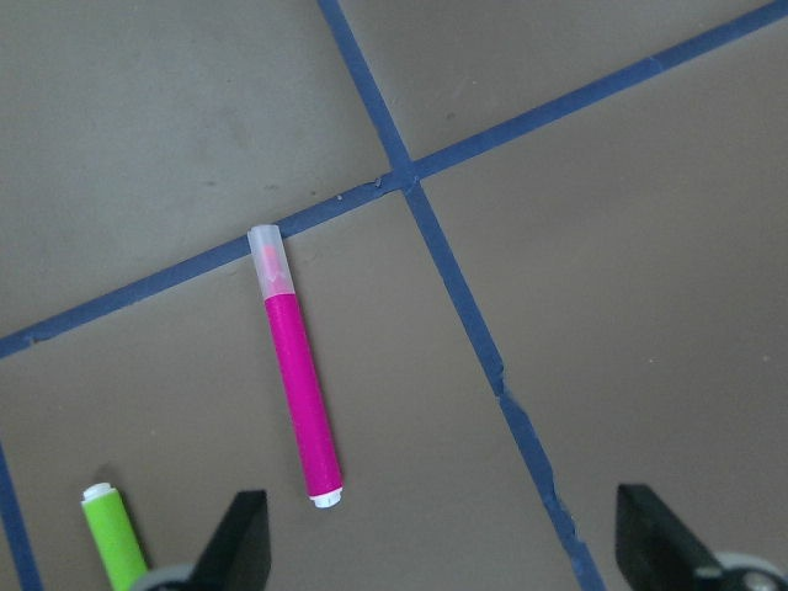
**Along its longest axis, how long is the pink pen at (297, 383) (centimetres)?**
13.4 cm.

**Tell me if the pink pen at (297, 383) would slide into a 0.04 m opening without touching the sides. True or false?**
True.

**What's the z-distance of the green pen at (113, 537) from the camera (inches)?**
10.2 in.

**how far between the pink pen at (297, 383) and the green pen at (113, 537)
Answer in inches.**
4.2 in.

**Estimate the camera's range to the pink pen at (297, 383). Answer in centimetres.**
26.4 cm.

